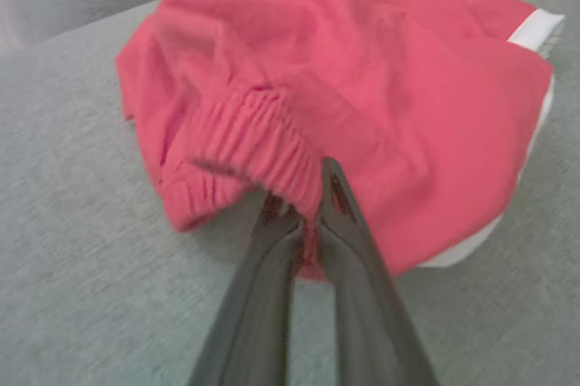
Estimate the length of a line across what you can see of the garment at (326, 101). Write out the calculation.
Actual span ≈ 14.1 cm
Opposite edges: (157, 8), (507, 201)
Span in the image = √((507 - 157)² + (201 - 8)²) = 400 px
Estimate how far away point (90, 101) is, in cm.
19.8
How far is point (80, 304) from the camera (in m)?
0.132
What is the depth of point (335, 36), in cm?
15.5
